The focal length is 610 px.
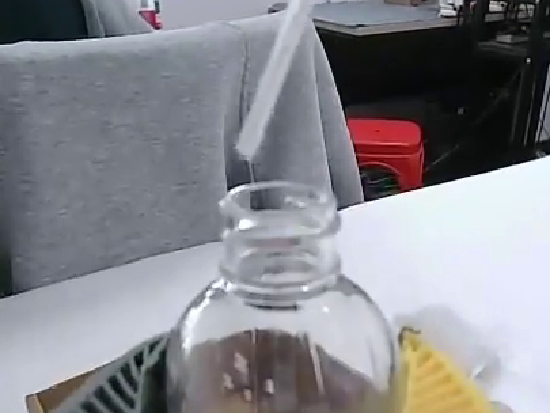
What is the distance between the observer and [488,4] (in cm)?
199.3

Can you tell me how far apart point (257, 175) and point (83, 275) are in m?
0.186

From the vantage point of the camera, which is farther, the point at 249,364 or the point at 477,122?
the point at 477,122

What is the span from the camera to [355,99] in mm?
2151

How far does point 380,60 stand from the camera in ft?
6.884

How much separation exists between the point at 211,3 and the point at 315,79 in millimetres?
1600

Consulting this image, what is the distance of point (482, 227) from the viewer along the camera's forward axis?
59.3 centimetres

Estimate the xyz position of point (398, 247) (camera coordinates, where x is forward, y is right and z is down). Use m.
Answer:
(0.559, 0.112, 0.038)

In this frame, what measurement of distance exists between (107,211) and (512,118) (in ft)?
6.396

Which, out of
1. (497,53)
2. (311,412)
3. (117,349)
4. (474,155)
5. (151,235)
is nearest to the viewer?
(311,412)

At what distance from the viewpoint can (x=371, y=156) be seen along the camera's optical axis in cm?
179.3

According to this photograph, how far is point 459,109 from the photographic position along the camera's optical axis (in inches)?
91.70

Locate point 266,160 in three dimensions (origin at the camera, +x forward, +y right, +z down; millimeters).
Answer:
(584, -8, -43)

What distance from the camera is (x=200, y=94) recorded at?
504 mm

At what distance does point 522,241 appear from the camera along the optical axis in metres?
0.570

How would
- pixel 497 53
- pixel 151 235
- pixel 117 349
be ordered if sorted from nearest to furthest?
pixel 117 349 → pixel 151 235 → pixel 497 53

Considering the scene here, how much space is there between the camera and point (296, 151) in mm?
585

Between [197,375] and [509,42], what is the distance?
2.073 m

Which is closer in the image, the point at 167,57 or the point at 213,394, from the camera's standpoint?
the point at 213,394

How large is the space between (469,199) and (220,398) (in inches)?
23.20

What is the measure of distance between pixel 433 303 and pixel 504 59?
66.23 inches

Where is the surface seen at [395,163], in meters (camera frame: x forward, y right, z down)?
(1.791, 0.349, -0.123)

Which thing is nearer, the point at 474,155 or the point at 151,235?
the point at 151,235
